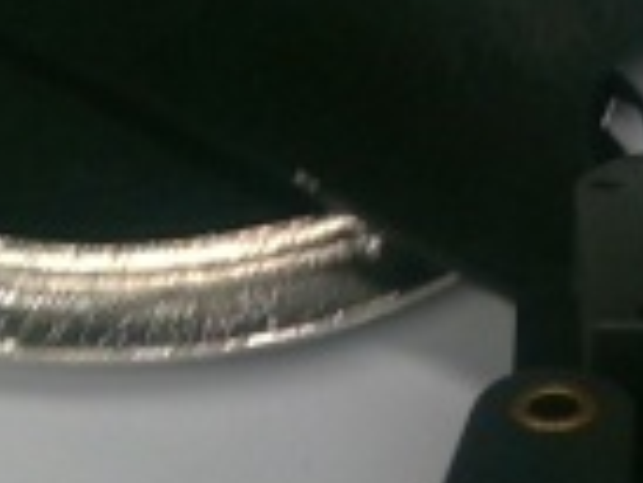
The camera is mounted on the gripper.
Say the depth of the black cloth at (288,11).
The depth is 0.157 metres.
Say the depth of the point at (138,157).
The depth is 0.139 metres.
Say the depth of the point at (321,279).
The depth is 0.130 metres.
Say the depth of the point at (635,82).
The depth is 0.158 metres.
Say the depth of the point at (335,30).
The depth is 0.153 metres.
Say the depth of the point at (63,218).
The depth is 0.136 metres.
